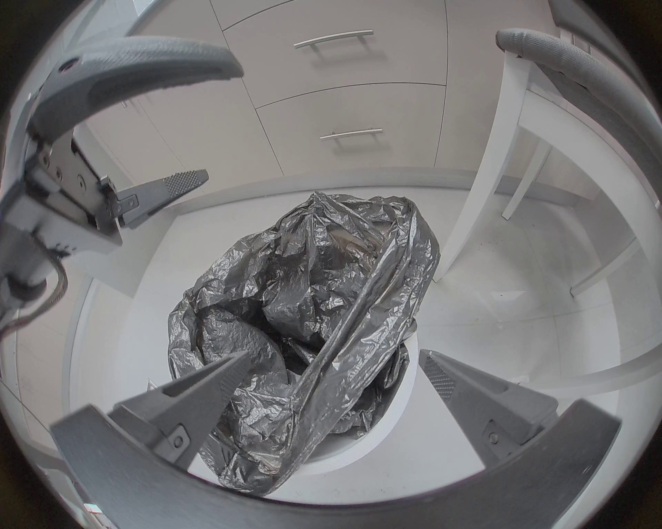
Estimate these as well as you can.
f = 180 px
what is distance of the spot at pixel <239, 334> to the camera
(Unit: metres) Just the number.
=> 0.175
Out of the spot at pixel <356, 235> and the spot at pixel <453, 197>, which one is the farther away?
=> spot at pixel <453, 197>
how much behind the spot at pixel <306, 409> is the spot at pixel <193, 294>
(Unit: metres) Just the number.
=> 0.062
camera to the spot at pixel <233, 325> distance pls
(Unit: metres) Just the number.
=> 0.175
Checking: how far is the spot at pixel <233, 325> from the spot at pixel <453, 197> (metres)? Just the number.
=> 0.675
